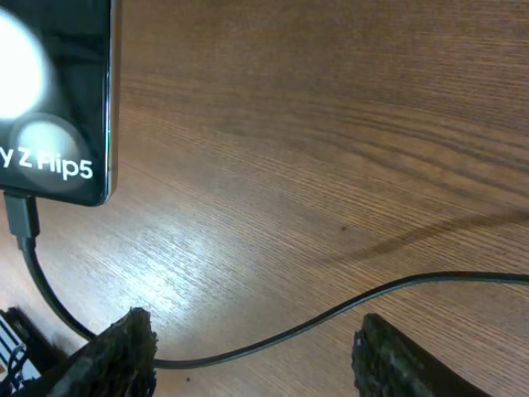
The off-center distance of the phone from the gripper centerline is 2.9 in left.
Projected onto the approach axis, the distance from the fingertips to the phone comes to 1.7 in.
